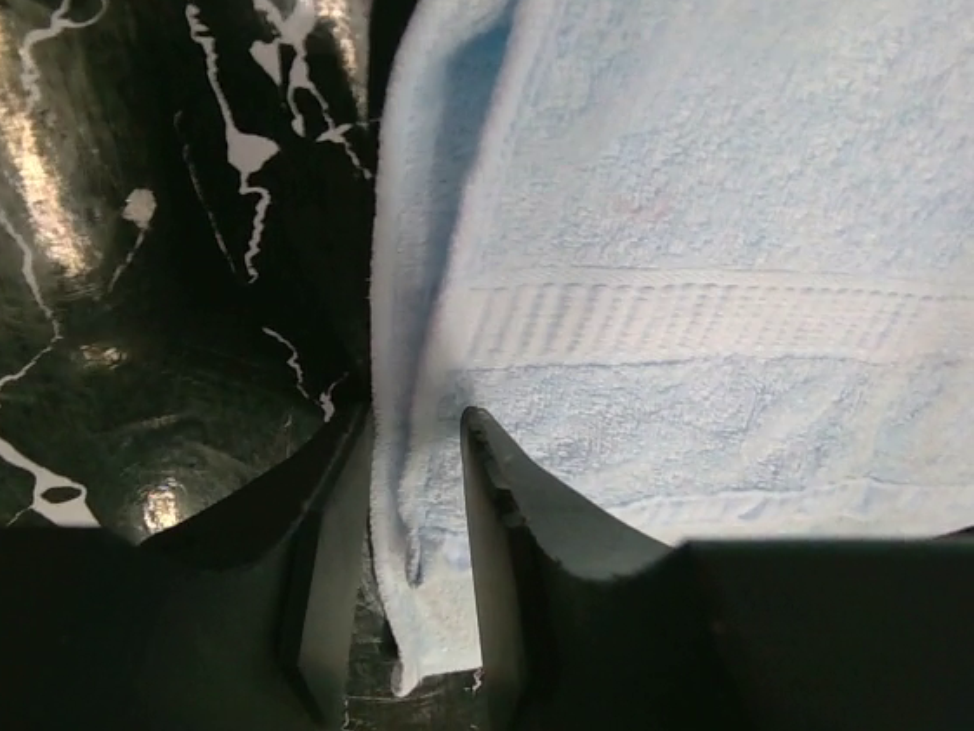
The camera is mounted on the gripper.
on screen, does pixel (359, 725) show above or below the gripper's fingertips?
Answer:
Below.
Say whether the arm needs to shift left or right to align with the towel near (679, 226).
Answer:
Right.
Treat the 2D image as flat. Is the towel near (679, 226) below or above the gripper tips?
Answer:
Above.
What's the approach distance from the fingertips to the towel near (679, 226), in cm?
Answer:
2.8 cm.
